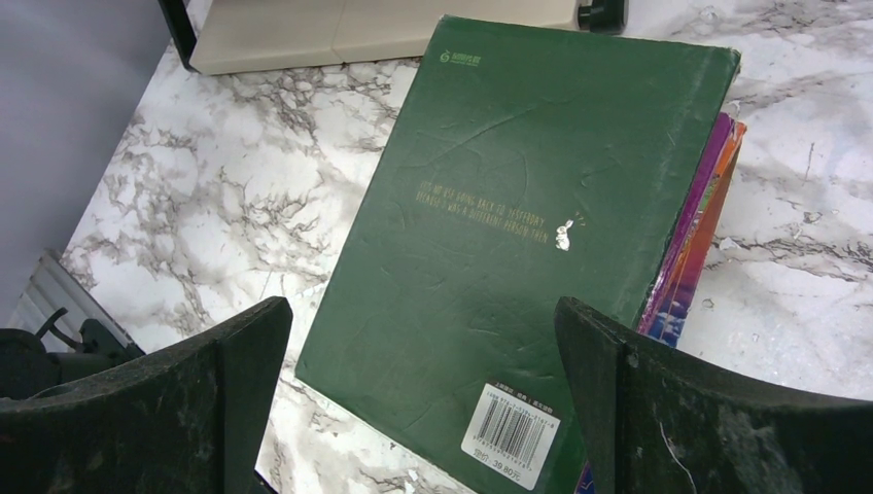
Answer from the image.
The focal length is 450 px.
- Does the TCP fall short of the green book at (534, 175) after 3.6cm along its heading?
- Yes
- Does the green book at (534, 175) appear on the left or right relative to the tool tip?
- Right
